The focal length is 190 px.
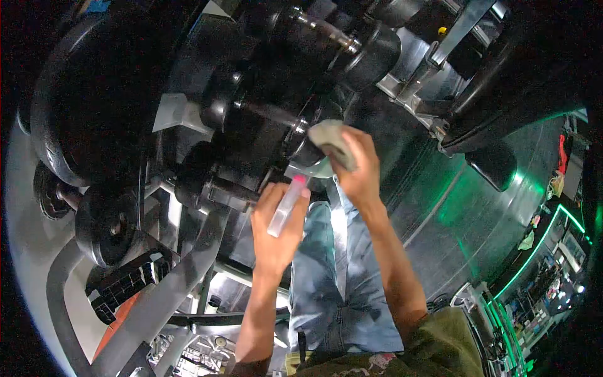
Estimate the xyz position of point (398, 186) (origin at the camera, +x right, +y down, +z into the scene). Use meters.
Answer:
(0.555, -0.038, 1.000)

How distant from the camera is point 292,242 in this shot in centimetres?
23.8

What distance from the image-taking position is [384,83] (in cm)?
72.0

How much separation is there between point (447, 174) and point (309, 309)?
1.10 m

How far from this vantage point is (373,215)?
11.94 inches

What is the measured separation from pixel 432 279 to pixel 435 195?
90.4cm

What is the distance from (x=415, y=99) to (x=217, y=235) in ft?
3.90

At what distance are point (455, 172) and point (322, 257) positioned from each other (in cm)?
100.6

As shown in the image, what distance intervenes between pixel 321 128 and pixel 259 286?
0.817ft

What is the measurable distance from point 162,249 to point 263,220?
114.8cm

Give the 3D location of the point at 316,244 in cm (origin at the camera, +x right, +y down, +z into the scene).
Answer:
(6.0, 20.7, 75.4)

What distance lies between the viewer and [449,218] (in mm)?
1083

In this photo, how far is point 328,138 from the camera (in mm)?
280

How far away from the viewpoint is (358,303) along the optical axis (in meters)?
0.41

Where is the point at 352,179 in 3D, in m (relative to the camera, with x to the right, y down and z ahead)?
(0.080, -0.021, 0.295)

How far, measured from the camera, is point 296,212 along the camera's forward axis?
243 millimetres

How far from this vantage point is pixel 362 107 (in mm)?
847

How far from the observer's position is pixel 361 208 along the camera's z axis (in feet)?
1.00
